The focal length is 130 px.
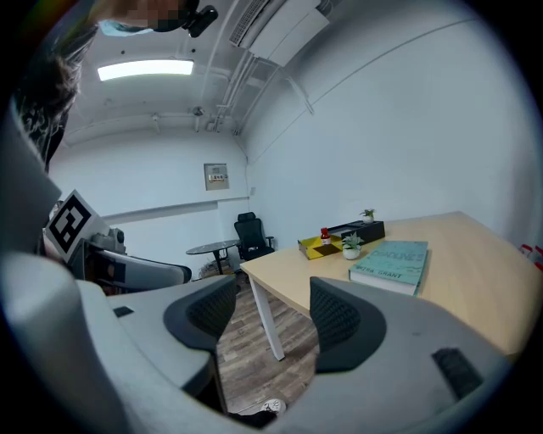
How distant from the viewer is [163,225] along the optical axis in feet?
6.21

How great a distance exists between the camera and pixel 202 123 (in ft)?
7.04

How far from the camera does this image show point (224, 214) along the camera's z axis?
244.1 centimetres

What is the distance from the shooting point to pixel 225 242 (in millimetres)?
1976

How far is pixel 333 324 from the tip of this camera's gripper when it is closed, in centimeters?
6.7

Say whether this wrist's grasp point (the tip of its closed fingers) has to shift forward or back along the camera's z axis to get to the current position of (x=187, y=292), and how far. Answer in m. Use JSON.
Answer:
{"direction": "back", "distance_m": 0.057}

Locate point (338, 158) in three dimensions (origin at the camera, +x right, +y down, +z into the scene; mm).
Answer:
(646, -551, 1116)

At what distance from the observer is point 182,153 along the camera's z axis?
2.08 metres

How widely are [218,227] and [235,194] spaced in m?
0.75

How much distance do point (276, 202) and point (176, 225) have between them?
185.4 cm

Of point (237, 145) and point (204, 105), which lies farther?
point (237, 145)

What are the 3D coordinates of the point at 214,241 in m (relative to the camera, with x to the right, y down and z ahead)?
(-1.130, 0.528, 2.332)

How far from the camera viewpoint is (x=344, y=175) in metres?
1.10

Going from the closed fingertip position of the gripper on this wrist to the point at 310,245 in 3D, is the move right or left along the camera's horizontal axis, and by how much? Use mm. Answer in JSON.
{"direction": "right", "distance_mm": 232}

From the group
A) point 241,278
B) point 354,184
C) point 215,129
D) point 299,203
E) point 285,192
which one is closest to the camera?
point 354,184

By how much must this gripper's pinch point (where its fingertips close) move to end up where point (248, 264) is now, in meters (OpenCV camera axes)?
(-0.115, 0.204, 0.506)

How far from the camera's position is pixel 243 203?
265.5cm

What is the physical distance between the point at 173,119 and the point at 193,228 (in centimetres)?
223.9

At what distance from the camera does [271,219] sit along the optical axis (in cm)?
231.0

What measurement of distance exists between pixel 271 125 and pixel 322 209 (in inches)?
61.69

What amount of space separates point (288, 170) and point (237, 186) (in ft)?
4.18

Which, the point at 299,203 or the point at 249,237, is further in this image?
the point at 249,237

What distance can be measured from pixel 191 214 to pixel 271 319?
2.25m

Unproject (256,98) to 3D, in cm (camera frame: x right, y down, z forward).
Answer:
(-27.7, -204.1, 179.4)

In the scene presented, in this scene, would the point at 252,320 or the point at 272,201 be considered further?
the point at 272,201

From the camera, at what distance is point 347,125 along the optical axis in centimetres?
95.0

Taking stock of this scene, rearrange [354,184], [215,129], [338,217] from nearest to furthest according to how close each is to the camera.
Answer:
[354,184] → [338,217] → [215,129]
